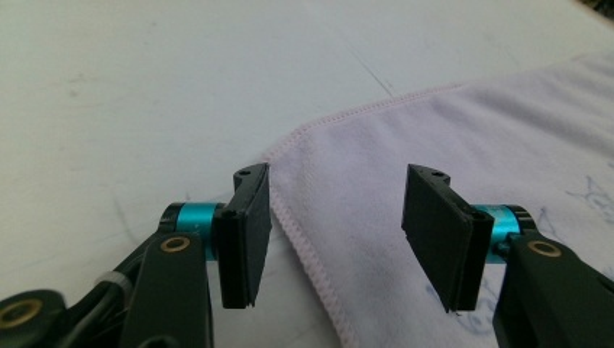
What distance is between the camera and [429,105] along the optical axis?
0.184 m

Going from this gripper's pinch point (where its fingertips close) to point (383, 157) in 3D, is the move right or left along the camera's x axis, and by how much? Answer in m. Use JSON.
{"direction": "right", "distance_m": 0.027}

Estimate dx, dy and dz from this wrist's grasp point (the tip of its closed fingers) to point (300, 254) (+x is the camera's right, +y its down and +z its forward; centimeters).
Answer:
(-1.2, 2.2, 0.2)

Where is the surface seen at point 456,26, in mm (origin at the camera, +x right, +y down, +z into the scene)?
(121, -119, 253)

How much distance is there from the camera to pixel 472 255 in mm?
69

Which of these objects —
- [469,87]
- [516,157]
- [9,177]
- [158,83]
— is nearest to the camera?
[9,177]

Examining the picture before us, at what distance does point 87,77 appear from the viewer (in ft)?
0.463

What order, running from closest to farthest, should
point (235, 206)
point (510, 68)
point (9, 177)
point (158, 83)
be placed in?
point (235, 206)
point (9, 177)
point (158, 83)
point (510, 68)

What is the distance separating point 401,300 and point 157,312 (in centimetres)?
8.9

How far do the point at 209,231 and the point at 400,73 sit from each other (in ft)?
0.543

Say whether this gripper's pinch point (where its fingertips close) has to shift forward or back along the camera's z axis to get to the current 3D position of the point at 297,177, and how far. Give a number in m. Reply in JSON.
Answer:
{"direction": "forward", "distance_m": 0.021}

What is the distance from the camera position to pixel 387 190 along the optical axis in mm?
141

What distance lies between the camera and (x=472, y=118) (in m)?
0.186

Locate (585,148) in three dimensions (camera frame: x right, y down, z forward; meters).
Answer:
(0.174, -0.016, 0.194)

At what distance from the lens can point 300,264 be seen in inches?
4.46

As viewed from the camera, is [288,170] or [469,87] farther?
[469,87]

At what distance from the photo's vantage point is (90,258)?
9.9cm

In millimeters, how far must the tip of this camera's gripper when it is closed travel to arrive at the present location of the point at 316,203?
18

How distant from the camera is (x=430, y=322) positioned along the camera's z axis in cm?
11.1

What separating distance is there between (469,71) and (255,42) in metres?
0.147

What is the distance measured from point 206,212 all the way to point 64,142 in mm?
84

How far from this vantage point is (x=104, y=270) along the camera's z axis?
0.098 meters

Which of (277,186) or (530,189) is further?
(530,189)

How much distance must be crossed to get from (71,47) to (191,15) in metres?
0.066

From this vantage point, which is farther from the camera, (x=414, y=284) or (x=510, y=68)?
(x=510, y=68)

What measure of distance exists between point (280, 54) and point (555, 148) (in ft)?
0.569

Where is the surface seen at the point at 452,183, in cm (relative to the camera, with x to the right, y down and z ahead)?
(7.0, 0.5, 15.1)
